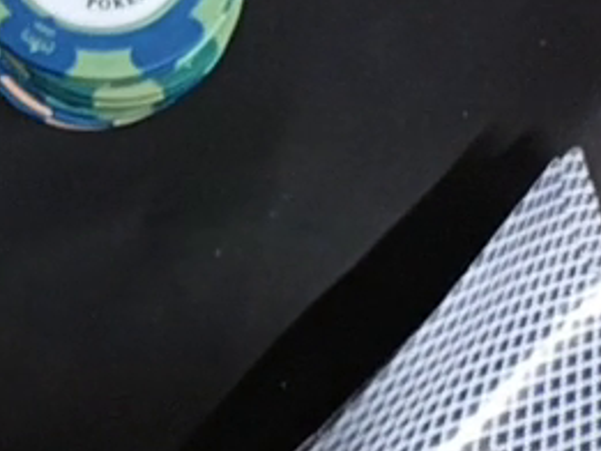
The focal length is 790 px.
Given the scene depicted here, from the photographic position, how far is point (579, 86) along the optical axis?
16.1cm

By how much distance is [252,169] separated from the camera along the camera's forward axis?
0.440 ft

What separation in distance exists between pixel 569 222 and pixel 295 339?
2.31 inches

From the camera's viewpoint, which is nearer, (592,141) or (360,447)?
(360,447)

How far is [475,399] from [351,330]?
28 millimetres

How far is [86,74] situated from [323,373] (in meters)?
0.067

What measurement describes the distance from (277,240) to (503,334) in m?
0.046

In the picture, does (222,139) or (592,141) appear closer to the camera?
(222,139)

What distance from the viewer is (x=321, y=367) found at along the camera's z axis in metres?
0.135

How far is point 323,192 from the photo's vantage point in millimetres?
138

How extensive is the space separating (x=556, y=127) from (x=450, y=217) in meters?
0.033

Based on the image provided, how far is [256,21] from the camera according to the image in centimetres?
13.7

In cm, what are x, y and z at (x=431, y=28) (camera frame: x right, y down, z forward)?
(2.6, -3.8, 15.0)

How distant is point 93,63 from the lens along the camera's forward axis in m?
0.098

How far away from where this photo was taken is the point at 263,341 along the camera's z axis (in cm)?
13.2

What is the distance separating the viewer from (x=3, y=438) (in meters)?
0.116

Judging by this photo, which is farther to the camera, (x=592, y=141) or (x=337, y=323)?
(x=592, y=141)

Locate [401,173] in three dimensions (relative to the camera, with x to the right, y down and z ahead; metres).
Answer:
(0.019, -0.009, 0.144)

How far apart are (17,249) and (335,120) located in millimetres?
60

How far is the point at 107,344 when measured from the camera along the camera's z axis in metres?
0.123

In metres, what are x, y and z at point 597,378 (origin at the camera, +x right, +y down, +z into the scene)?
(0.060, 0.032, 0.151)
